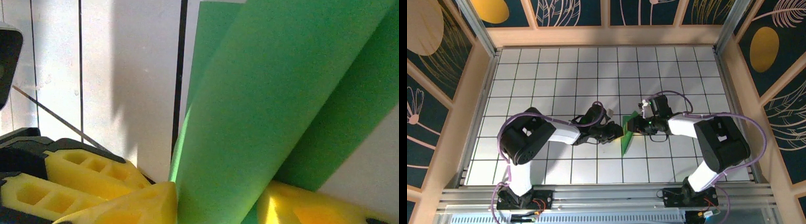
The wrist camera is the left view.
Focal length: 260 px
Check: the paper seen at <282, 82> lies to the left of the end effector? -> no
